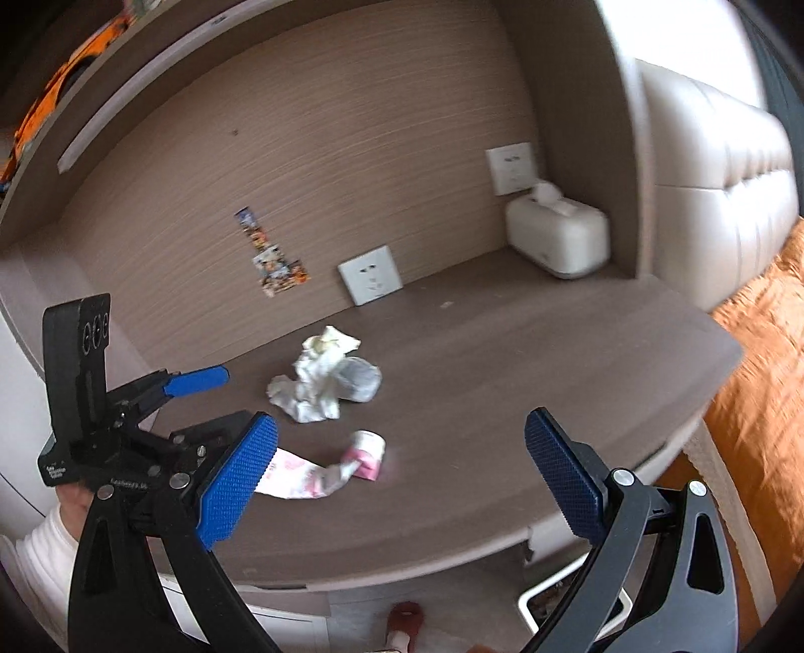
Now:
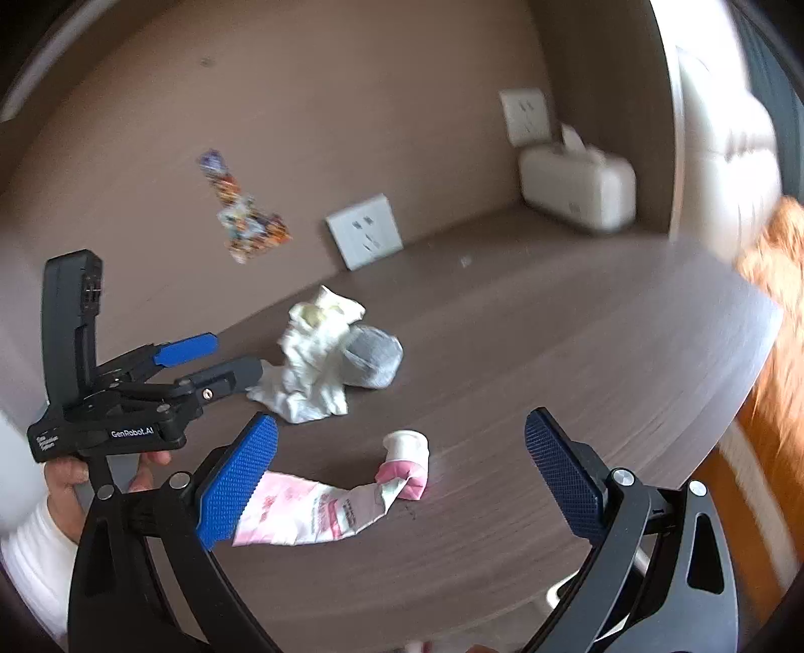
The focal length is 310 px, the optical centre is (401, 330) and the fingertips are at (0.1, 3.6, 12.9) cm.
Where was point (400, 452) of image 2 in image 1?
[359, 444]
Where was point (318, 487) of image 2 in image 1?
[306, 463]
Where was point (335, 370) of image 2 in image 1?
[333, 386]
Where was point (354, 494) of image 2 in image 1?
[328, 470]
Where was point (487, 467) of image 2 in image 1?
[422, 463]
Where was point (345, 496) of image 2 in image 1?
[323, 471]
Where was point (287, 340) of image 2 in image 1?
[299, 363]
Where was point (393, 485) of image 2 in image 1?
[352, 466]
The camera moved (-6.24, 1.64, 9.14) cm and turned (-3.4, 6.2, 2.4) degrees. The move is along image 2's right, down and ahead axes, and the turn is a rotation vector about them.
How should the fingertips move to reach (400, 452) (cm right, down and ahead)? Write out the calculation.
Same point in image 1: (359, 444)
Lens distortion: small
Corrected for the turn = (359, 444) rotated by (3.4, -6.2, -2.4) degrees = (330, 428)
Disparity in x = 330 - 400 = -70 px
Pixels from centre = 330 - 401 = -71 px
Depth = (focal length × move right - pixels from centre × move ahead) / disparity = (310 × (-6.24) - (-71) × 9.14) / (-70) = (-1934.4 - (-648.94)) / (-70) = -1285.46 / (-70) = 18.4 cm
Right of the camera ≈ -0.1 cm
Down from the camera ≈ 7.7 cm
From the fingertips = (right, down, depth) - fingertips = (-0.1, 7.7, 18.4) - (0.1, 3.6, 12.9) = (-0.2, 4.1, 5.5) cm
Between the fingers? no
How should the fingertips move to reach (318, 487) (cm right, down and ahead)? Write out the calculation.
Same point in image 1: (306, 463)
Lens distortion: too large to triangulate
Estimated depth ≈ 18.6 cm
Right of the camera ≈ -5.7 cm
Down from the camera ≈ 10.7 cm
From the fingertips = (right, down, depth) - fingertips = (-5.7, 10.7, 18.6) - (0.1, 3.6, 12.9) = (-5.8, 7.1, 5.7) cm
Between the fingers? no
